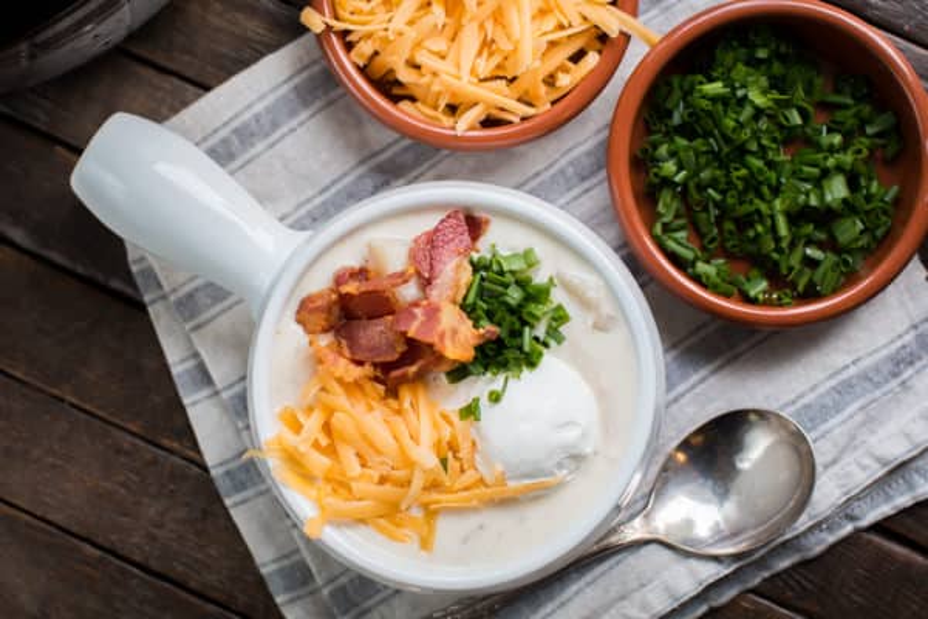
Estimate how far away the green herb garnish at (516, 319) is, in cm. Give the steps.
Opposite edges: (496, 247), (496, 376)
True size: about 4.1 cm
Apparent size = 376 - 247 = 129 px
Focal length: about 2120 px
Depth = focal length * true size / apparent size = 2120 * 4.1 / 129 = 67.4 cm
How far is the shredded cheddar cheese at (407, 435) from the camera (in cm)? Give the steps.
Opposite edges: (315, 367), (559, 482)
True size: about 8.6 cm
Apparent size = sqrt((559 - 315)^2 + (482 - 367)^2) = 270 px
Depth = focal length * true size / apparent size = 2120 * 8.6 / 270 = 67.5 cm
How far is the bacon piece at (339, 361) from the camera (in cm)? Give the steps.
Opposite edges: (312, 336), (367, 378)
True size: about 2.2 cm
Apparent size = sqrt((367 - 312)^2 + (378 - 336)^2) = 69 px
Depth = focal length * true size / apparent size = 2120 * 2.2 / 69 = 67.6 cm
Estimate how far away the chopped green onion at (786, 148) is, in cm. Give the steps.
Opposite edges: (765, 25), (765, 304)
True size: about 9.4 cm
Apparent size = 304 - 25 = 279 px
Depth = focal length * true size / apparent size = 2120 * 9.4 / 279 = 71.4 cm
